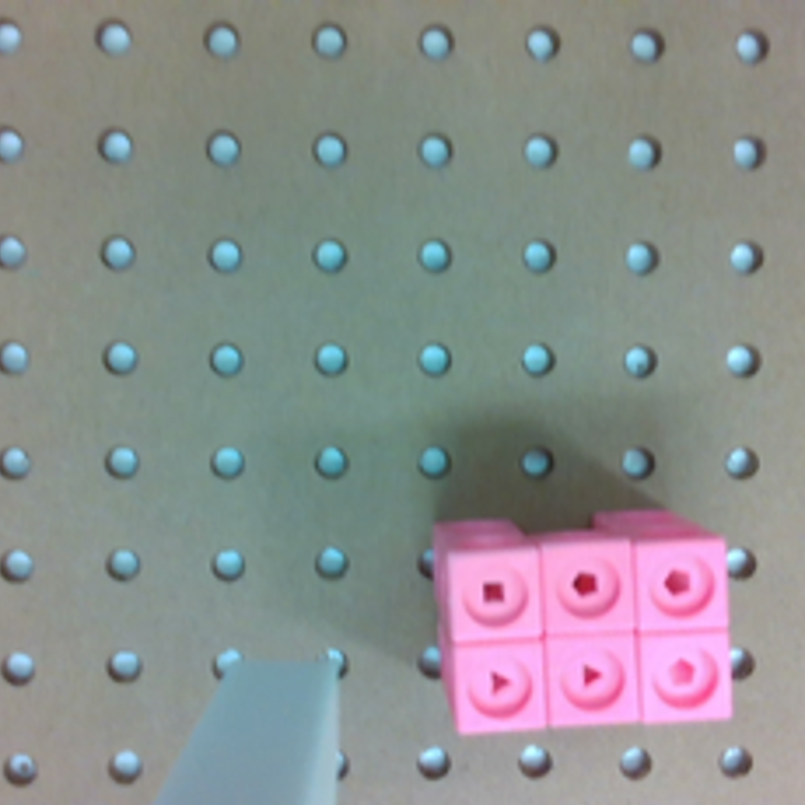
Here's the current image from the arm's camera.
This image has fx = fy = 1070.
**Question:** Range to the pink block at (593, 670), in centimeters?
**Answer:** 23.0 cm

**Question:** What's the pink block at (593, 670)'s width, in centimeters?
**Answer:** 1.9 cm

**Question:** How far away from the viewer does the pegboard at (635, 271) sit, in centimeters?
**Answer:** 26.4 cm

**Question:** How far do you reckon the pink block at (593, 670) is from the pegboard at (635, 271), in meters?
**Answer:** 0.098 m

